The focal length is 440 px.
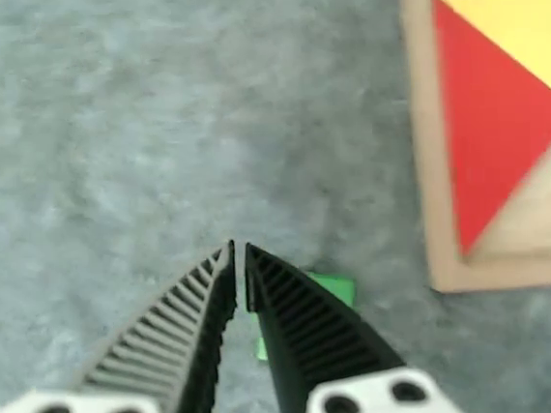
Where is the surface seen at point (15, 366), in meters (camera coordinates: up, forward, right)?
(-0.063, 0.175, -0.102)

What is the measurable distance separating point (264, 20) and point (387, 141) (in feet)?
0.200

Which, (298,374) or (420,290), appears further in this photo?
(420,290)

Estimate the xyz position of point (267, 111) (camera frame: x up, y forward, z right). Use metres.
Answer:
(0.034, 0.158, -0.003)

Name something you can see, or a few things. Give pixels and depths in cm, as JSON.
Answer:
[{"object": "grey carpet", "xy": [120, 101], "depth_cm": 15.9}, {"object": "wooden tray", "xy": [419, 160], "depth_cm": 15.7}]

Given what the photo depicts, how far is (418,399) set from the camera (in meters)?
0.074

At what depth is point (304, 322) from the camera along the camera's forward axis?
0.320 ft

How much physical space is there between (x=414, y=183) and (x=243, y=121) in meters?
0.066

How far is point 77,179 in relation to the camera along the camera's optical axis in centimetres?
16.3

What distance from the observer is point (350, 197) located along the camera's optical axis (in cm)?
16.2

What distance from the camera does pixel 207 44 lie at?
155 millimetres

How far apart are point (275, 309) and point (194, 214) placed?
7.1cm

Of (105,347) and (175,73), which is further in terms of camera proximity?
(175,73)

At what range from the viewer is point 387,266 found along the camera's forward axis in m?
0.166

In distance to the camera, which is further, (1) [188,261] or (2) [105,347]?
(1) [188,261]

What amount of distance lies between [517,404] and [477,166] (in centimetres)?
9.8

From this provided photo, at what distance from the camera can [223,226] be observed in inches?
6.51

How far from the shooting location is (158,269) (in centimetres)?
16.8
